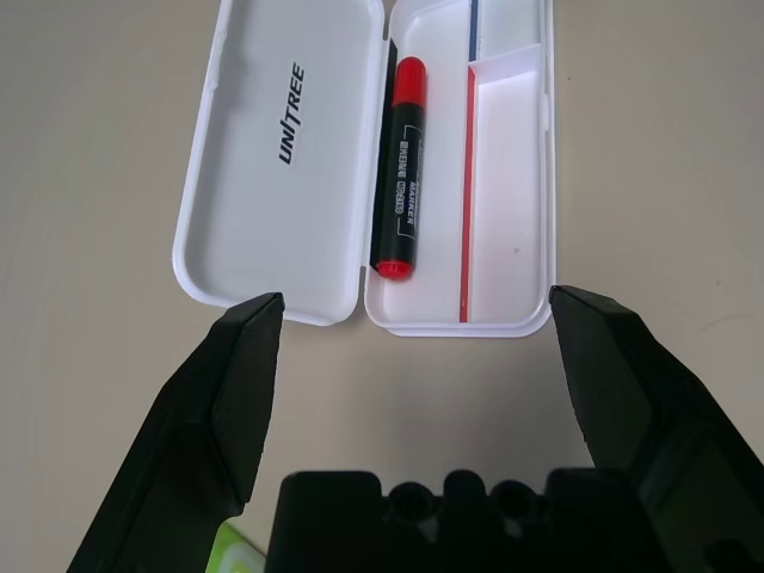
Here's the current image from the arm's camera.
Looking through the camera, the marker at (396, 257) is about 21.7 cm away.
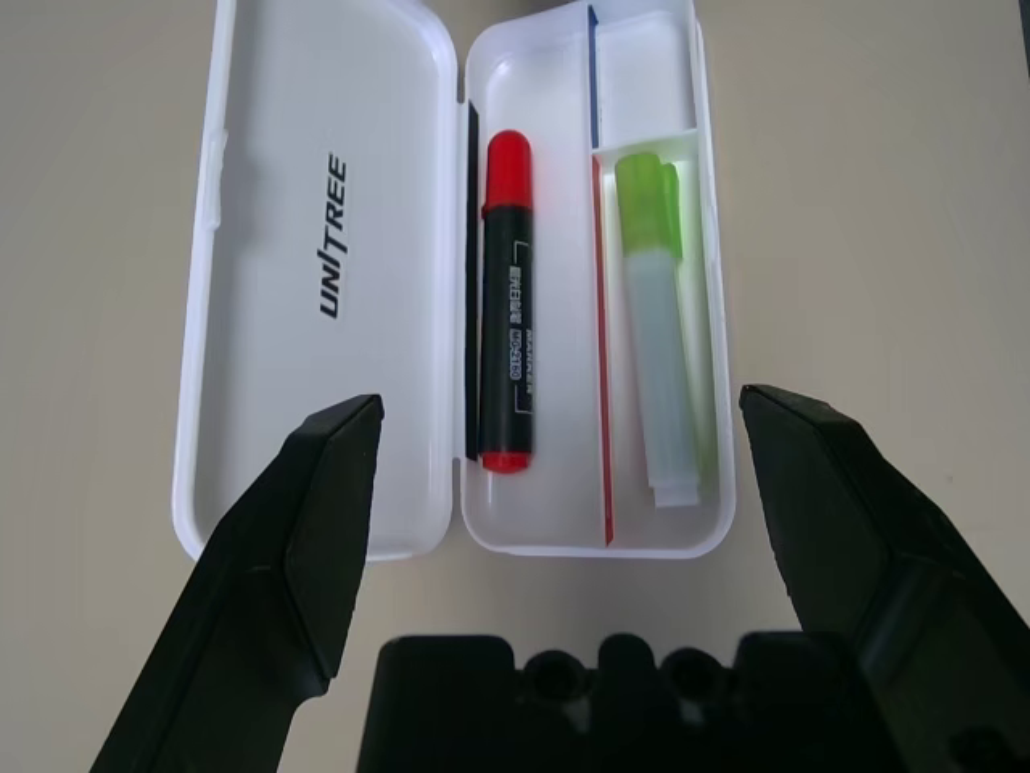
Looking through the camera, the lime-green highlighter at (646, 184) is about 19.9 cm away.
